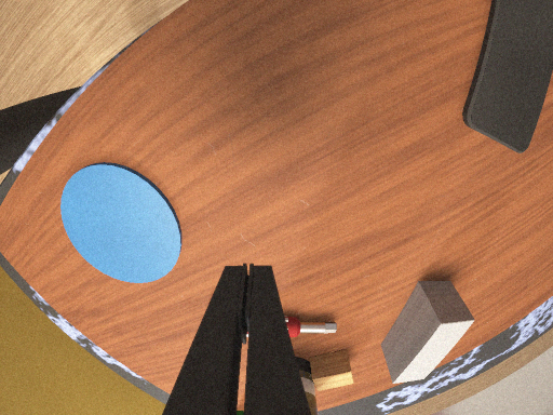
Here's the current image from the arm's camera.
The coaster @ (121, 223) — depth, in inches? It's 6.8 in away.
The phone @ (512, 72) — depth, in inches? It's 4.8 in away.
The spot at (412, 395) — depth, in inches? It's 13.2 in away.
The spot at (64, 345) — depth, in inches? It's 16.9 in away.
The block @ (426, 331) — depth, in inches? It's 7.2 in away.
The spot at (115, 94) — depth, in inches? It's 5.3 in away.
